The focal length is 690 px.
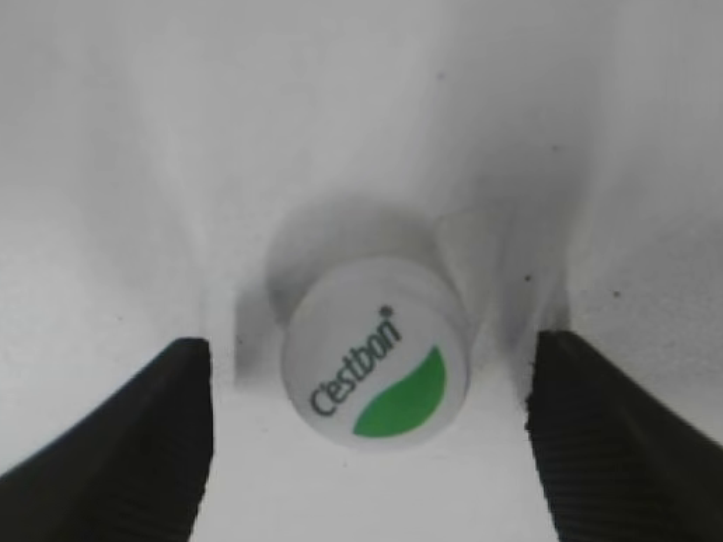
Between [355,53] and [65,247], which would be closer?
[355,53]

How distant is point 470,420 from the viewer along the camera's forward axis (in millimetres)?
124

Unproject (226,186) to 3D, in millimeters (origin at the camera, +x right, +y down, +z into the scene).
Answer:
(-22, -14, 113)

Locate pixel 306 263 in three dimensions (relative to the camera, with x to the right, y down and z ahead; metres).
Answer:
(-0.009, -0.001, 0.117)

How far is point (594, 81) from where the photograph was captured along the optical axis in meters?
0.097

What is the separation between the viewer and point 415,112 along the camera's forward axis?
0.103m

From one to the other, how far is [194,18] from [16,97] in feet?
0.110

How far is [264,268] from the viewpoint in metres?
0.118

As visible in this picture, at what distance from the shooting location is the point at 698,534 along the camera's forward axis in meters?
0.065

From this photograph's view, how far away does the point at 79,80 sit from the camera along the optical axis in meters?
0.110

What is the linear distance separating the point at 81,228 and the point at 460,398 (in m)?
0.070

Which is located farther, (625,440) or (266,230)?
(266,230)

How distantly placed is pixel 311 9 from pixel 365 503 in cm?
9.1

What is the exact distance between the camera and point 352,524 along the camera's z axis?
5.44 inches

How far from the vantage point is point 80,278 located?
12.5 centimetres

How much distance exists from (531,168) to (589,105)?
0.012m

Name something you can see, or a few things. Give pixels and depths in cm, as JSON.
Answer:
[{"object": "cap", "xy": [373, 366], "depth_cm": 10.9}]
